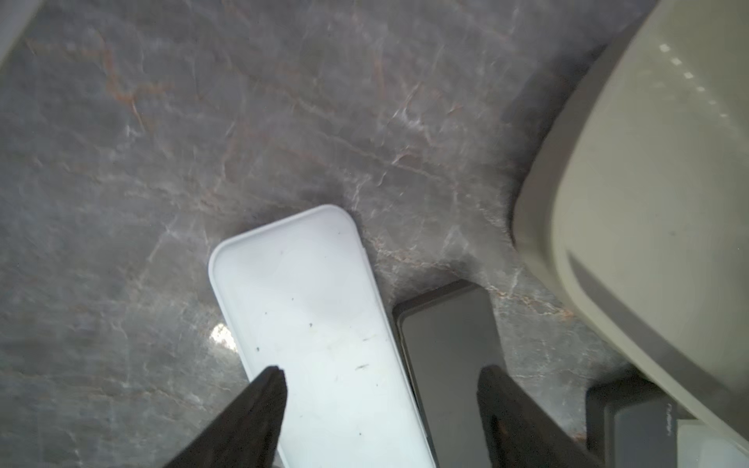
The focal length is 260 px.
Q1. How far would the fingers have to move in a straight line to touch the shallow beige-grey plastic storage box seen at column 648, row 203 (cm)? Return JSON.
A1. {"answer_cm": 30.0}

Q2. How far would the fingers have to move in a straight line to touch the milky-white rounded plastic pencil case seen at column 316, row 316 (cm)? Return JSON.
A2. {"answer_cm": 8.0}

